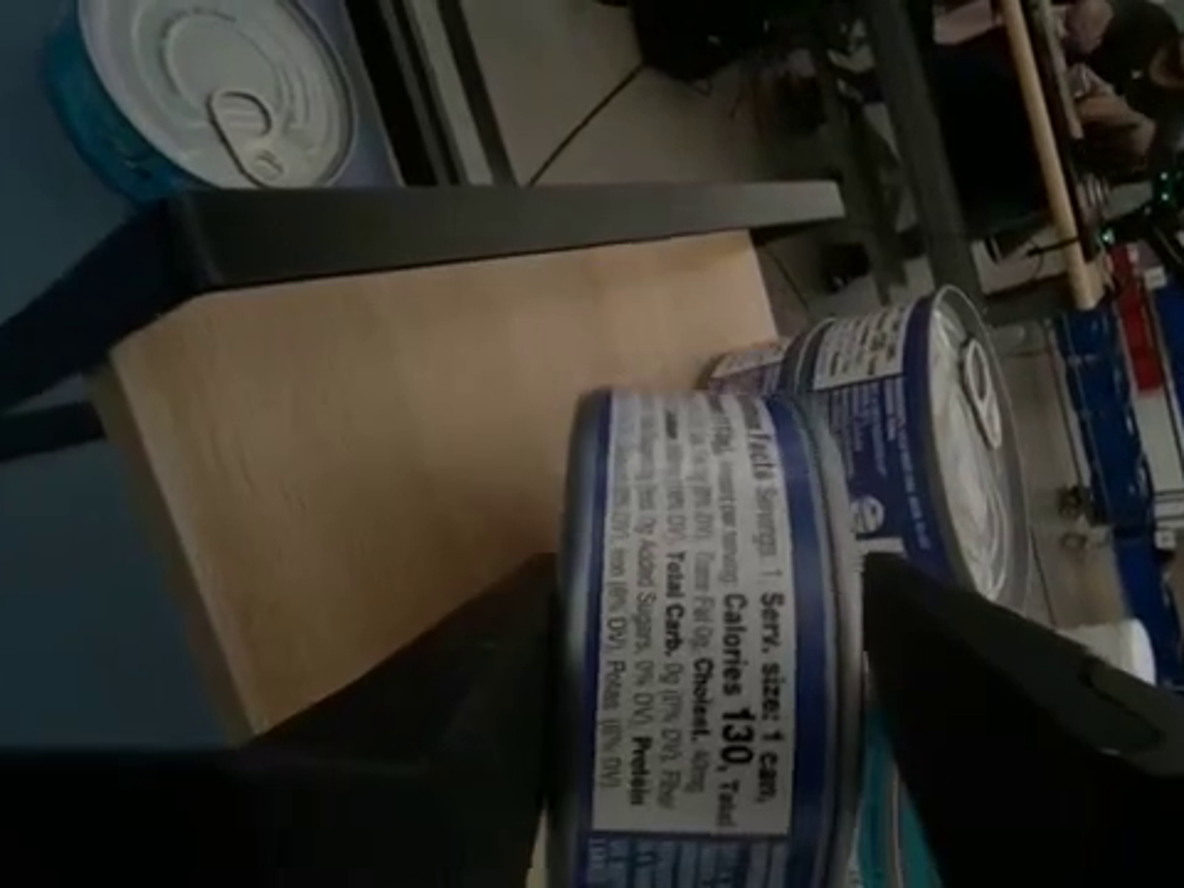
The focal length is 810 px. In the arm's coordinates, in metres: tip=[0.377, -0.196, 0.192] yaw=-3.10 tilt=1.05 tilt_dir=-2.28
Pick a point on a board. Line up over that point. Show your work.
Board: pixel (410, 423)
Spot straight below the gripper: (142, 654)
Offset right in the picture ≈ -0.014 m (as if seen from straight overhead; perspective puts the point's pixel right of the landing spot)
Offset up in the picture ≈ 0.033 m
Picture right, in the arm's axes = (cos(yaw), sin(yaw)) = (cos(-3.10), sin(-3.10)) = (-0.999, -0.042)
Picture up, in the arm's axes = (-sin(yaw), cos(yaw)) = (0.042, -0.999)
Move = offset right · picture right + offset up · picture up = -0.014 · (-0.999, -0.042) + 0.033 · (0.042, -0.999) = (0.015, -0.032) m
Goal = tip + move = (0.377, -0.196) + (0.015, -0.032) = (0.392, -0.228) m
Length of the move = √(0.015² + (-0.032)²) = 0.035 m
Lined up before the move (within 0.02 m)? 0.035 ≥ 0.02, so no
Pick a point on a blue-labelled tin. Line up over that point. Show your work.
Blue-labelled tin: pixel (704, 645)
Spot straight below the gripper: (142, 654)
Offset right in the picture ≈ -0.021 m (as if seen from straight overhead; perspective puts the point's pixel right of the landing spot)
Offset up in the picture ≈ -0.010 m
Picture right, in the arm's axes = (cos(yaw), sin(yaw)) = (cos(-3.10), sin(-3.10)) = (-0.999, -0.042)
Picture up, in the arm's axes = (-sin(yaw), cos(yaw)) = (0.042, -0.999)
Move = offset right · picture right + offset up · picture up = -0.021 · (-0.999, -0.042) + (-0.010) · (0.042, -0.999) = (0.021, 0.011) m
Goal = tip + move = (0.377, -0.196) + (0.021, 0.011) = (0.398, -0.185) m
Length of the move = √(0.021² + 0.011²) = 0.024 m
Lined up before the move (within 0.02 m)? 0.024 ≥ 0.02, so no
